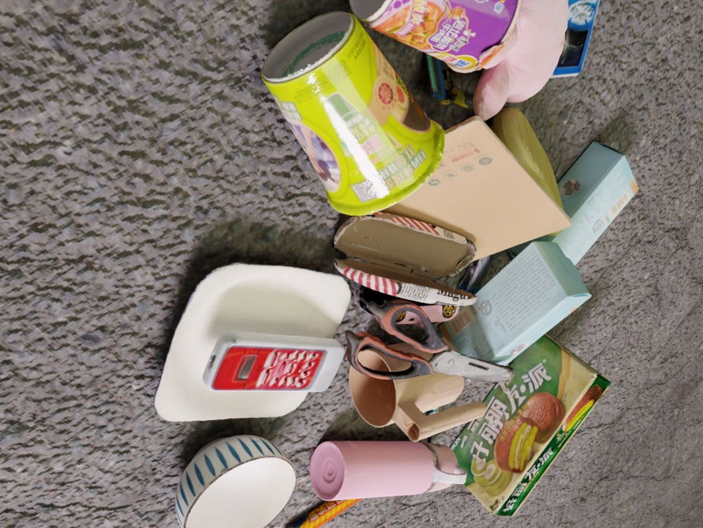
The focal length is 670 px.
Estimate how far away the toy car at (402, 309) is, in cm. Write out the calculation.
Opposite edges: (358, 296), (456, 315)
True span ≈ 10.5 cm
Span in the image = √((456 - 358)² + (315 - 296)²) = 100 px
Depth = focal length · true span / span in the image = 670 · 10.5 / 100 = 70.3 cm
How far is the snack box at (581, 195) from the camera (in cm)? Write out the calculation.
Opposite edges: (615, 149), (539, 240)
True span ≈ 14.4 cm
Span in the image = √((615 - 539)² + (240 - 149)²) = 119 px
Depth = focal length · true span / span in the image = 670 · 14.4 / 119 = 81.1 cm
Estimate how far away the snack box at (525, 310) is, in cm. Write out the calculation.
Opposite edges: (458, 351), (570, 261)
True span ≈ 16.2 cm
Span in the image = √((570 - 458)² + (351 - 261)²) = 144 px
Depth = focal length · true span / span in the image = 670 · 16.2 / 144 = 75.4 cm
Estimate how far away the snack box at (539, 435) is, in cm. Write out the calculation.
Opposite edges: (576, 355), (472, 494)
True span ≈ 24.1 cm
Span in the image = √((576 - 472)² + (494 - 355)²) = 174 px
Depth = focal length · true span / span in the image = 670 · 24.1 / 174 = 92.8 cm
